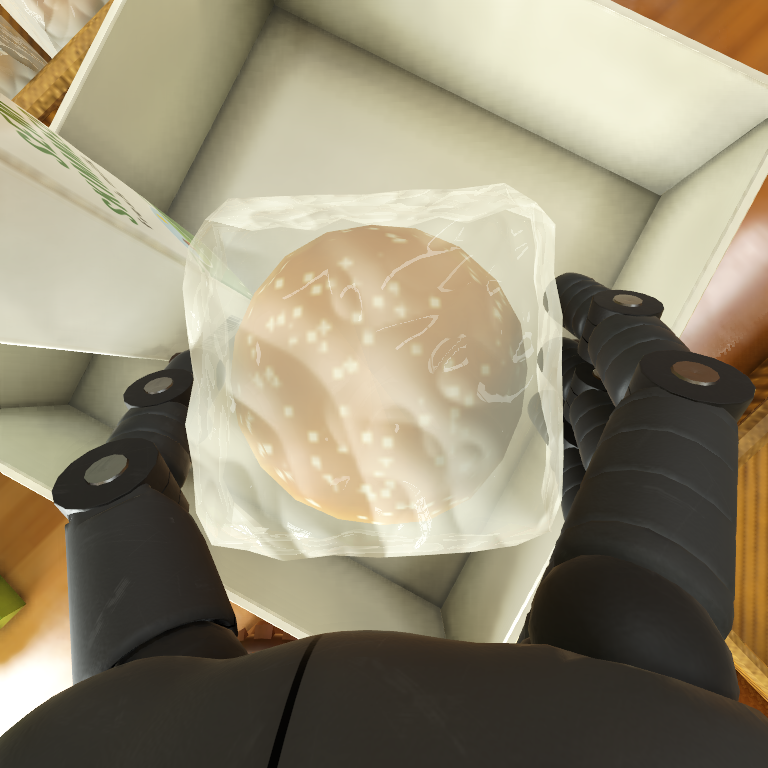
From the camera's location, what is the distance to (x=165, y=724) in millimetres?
32

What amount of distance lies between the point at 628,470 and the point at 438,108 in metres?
0.321

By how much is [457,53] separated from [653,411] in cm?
29.4

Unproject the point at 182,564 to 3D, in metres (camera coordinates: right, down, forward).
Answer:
(-0.036, 0.033, 0.067)

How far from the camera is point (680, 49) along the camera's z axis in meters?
0.187

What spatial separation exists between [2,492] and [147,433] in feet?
4.797

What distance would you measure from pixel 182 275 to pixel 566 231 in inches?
10.31

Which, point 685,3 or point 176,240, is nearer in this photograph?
point 176,240

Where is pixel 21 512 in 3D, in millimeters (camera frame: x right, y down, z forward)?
(-1044, 370, 1075)

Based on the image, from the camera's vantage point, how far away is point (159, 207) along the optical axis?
28.1 cm

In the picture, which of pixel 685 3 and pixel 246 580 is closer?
pixel 246 580

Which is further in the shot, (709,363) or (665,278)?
(665,278)

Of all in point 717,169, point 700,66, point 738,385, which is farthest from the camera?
point 717,169

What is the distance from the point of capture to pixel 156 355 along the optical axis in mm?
228

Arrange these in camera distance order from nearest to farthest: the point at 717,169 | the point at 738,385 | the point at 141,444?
the point at 738,385 → the point at 141,444 → the point at 717,169

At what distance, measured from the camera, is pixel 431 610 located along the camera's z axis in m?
0.271

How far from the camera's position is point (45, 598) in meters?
1.071

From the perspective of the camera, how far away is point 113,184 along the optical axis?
0.171m

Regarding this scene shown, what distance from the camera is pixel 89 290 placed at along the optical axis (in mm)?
151

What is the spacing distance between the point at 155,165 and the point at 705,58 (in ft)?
1.077

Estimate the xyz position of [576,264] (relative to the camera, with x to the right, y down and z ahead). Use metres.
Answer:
(0.144, -0.089, 0.279)

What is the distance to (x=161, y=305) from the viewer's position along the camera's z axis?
0.630 feet

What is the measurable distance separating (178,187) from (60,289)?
0.192 m
